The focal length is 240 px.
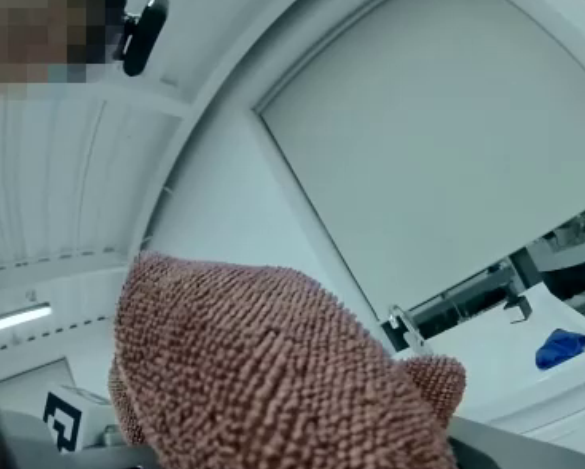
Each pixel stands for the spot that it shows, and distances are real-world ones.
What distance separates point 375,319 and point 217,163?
1372 mm

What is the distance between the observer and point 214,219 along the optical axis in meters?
1.668

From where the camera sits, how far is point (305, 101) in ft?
4.364

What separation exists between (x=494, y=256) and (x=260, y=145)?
1291 mm

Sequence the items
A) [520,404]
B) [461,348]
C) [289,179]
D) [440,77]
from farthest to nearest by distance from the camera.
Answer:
[289,179] → [440,77] → [461,348] → [520,404]

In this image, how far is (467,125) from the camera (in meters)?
0.779

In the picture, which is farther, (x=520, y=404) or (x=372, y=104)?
(x=372, y=104)

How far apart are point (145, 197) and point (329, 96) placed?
5.419 ft

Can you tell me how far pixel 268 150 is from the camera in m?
1.405

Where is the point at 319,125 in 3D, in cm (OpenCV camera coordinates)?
(12.2, -57.9, 126.8)

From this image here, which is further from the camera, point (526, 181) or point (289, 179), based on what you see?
point (289, 179)

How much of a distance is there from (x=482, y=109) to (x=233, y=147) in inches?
52.19

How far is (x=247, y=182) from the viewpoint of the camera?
1439 mm

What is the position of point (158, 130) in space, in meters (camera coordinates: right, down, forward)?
(-0.970, -0.756, 1.708)

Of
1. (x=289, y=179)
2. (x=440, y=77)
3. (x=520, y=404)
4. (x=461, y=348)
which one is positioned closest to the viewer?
(x=520, y=404)

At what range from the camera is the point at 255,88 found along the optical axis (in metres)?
1.478

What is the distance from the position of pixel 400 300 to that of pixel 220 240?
1180 millimetres

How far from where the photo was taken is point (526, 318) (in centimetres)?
44.1

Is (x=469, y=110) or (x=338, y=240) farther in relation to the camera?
(x=338, y=240)

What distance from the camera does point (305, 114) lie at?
4.374 feet

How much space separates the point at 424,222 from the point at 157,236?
2.378 metres

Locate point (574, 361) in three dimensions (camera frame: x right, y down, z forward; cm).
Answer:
(43.3, 18.0, 17.3)

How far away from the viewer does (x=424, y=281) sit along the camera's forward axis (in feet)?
2.956
